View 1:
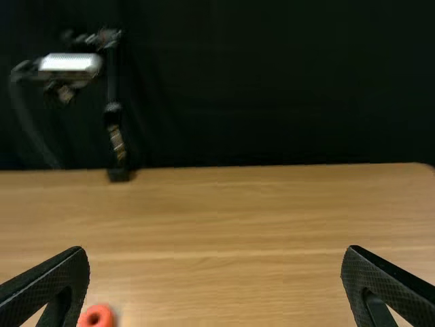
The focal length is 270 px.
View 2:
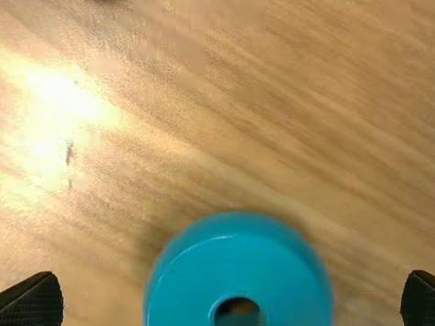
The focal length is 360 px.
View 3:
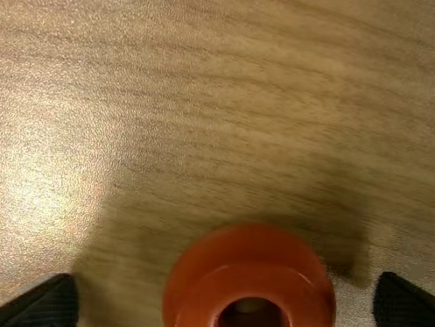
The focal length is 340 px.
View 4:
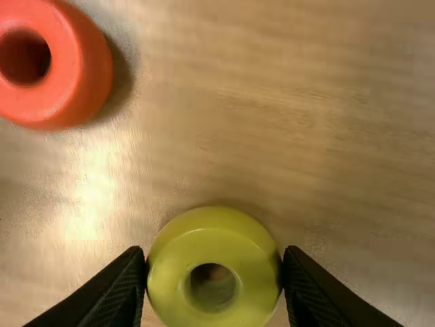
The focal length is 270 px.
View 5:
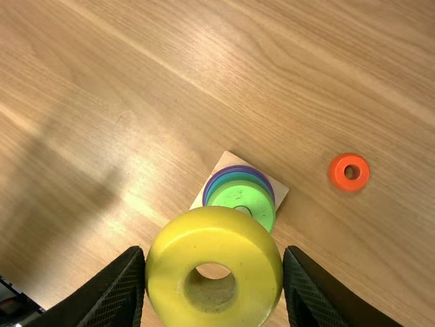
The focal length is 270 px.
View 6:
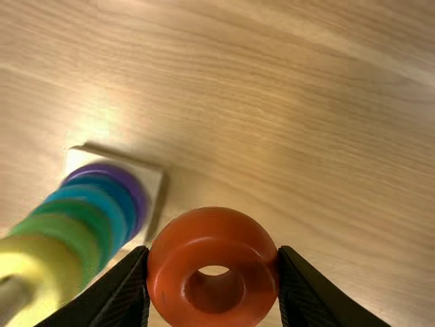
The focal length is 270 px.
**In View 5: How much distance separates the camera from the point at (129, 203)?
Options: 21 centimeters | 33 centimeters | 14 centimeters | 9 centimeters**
33 centimeters

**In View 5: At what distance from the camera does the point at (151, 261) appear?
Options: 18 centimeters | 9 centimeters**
9 centimeters

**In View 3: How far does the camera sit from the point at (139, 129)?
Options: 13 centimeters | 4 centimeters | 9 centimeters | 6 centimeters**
9 centimeters

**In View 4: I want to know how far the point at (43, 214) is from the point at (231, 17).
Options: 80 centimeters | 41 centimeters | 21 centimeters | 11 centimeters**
11 centimeters

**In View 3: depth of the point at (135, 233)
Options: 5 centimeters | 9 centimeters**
9 centimeters

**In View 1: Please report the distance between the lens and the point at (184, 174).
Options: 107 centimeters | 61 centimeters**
61 centimeters

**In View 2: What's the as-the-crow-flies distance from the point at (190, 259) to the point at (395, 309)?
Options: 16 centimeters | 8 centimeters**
8 centimeters

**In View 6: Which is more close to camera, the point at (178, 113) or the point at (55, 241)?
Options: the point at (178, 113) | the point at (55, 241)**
the point at (55, 241)

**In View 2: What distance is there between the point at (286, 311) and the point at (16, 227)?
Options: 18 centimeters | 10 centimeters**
10 centimeters

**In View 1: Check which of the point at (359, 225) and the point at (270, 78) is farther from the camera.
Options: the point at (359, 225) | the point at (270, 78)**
the point at (270, 78)

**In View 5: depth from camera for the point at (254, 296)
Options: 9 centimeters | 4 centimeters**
9 centimeters

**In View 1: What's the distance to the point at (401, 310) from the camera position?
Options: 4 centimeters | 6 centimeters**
6 centimeters

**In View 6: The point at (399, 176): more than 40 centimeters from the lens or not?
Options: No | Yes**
No

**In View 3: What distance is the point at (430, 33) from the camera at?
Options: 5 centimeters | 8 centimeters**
8 centimeters

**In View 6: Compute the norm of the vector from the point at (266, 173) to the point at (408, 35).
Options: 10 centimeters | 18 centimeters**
18 centimeters

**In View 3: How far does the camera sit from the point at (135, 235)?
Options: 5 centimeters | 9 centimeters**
9 centimeters

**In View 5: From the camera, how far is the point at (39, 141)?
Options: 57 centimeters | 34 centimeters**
34 centimeters

